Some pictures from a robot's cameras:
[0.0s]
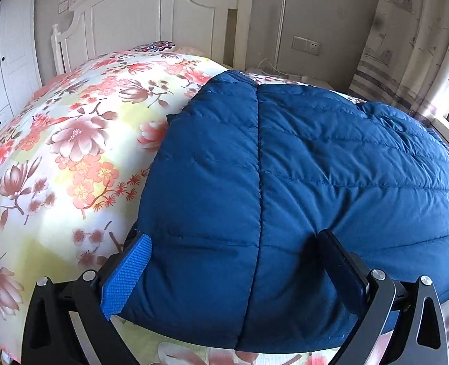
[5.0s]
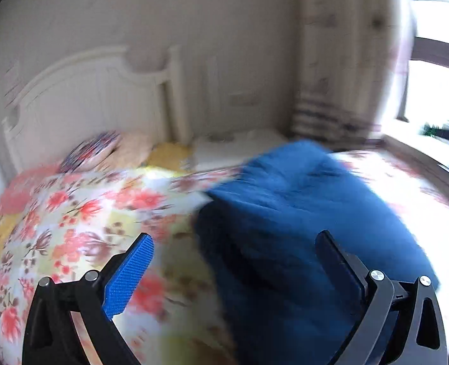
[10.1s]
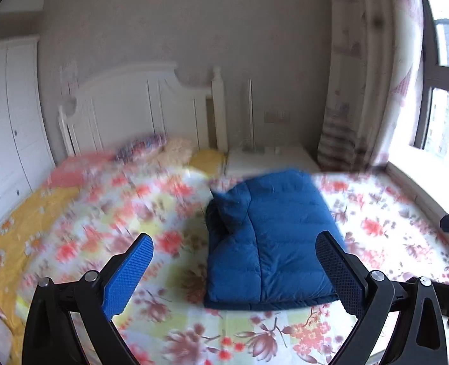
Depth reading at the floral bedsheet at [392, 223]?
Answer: 39.3cm
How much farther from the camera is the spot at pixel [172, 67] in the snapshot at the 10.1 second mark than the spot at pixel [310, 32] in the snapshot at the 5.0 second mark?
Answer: 39.4cm
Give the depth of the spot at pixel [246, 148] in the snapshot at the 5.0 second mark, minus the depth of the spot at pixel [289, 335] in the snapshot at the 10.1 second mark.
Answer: 72.8cm
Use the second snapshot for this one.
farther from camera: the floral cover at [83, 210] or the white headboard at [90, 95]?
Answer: The white headboard
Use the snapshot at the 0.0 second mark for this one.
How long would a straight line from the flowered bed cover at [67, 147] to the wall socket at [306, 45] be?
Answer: 121.0cm
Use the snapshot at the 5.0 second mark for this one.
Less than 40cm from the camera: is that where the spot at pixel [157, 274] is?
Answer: Yes
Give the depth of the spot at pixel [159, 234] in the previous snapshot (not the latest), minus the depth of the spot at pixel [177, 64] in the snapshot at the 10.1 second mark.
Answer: -78.9cm
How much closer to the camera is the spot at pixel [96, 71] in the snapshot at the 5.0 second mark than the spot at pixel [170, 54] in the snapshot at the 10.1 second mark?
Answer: 27.3cm
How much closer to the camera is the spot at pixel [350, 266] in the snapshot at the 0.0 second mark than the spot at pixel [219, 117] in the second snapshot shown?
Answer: 105.1cm
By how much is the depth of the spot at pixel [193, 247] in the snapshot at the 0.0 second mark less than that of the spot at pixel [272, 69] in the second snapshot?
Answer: 91.0cm
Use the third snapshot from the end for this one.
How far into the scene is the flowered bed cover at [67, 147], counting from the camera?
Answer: 15.9cm
